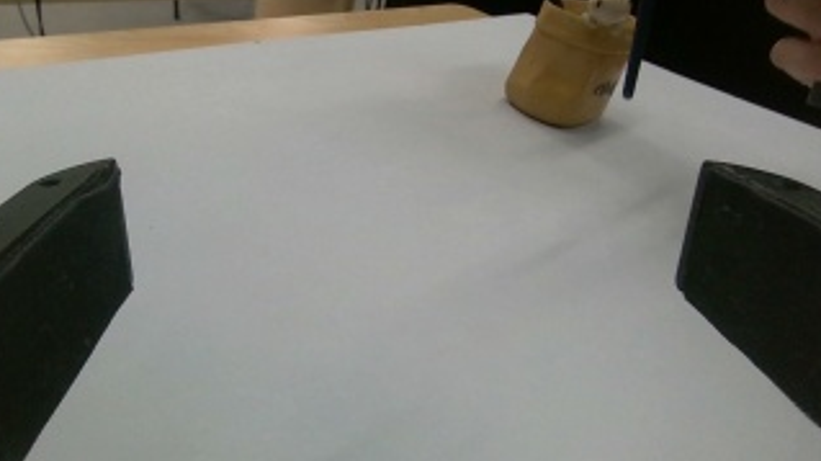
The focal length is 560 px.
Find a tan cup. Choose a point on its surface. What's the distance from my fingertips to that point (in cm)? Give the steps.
Where the fingertips would meet: pixel (393, 182), depth ≈ 11.2 cm
Tan cup: pixel (570, 63), depth ≈ 38.9 cm
Ahead = object depth - fingertip depth = 38.9 - 11.2 = 27.7 cm
Right of the fingertips ≈ 14.8 cm
Down from the fingertips ≈ -7.8 cm
Distance = √(ahead² + right² + down²) = √(27.7² + 14.8² + (-7.8)²) = 32.4 cm
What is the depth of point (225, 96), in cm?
36.0
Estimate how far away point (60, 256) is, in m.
0.07
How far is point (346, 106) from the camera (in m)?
0.38
